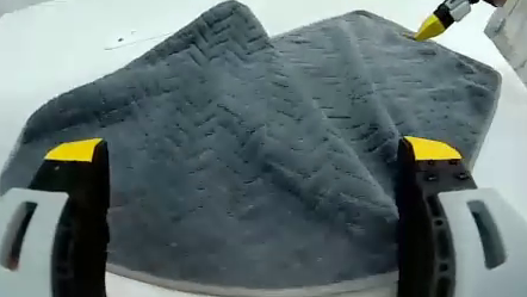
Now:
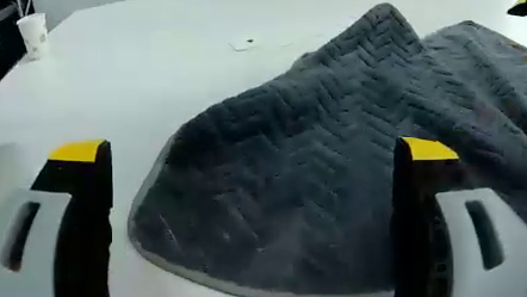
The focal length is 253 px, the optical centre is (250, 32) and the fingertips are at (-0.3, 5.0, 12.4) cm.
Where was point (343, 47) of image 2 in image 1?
[174, 46]
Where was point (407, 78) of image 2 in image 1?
[230, 77]
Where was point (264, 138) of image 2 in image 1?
[83, 127]
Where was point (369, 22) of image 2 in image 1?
[205, 21]
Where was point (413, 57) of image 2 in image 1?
[251, 55]
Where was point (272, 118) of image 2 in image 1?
[90, 111]
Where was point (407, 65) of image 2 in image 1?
[240, 63]
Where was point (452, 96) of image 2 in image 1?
[272, 98]
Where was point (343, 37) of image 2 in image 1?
[176, 36]
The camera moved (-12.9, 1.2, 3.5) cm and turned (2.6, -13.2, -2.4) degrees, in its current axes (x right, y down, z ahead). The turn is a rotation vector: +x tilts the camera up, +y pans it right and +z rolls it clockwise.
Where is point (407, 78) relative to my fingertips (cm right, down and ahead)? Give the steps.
Match in image 1: (230, 77)
Lens distortion: too large to triangulate
Estimated depth ~ 22.9 cm
Right of the camera ~ 16.7 cm
Down from the camera ~ 4.9 cm
From the fingertips = (right, down, depth) - fingertips = (16.7, 4.9, 22.9) - (-0.3, 5.0, 12.4) = (17.0, -0.1, 10.5) cm
Would the fingertips close on that exact spot? no
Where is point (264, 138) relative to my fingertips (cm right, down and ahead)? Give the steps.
Match in image 1: (83, 127)
Lens distortion: too large to triangulate
Estimated depth ~ 18.7 cm
Right of the camera ~ 1.1 cm
Down from the camera ~ 8.4 cm
From the fingertips = (right, down, depth) - fingertips = (1.1, 8.4, 18.7) - (-0.3, 5.0, 12.4) = (1.4, 3.4, 6.3) cm
Would the fingertips close on that exact spot? no
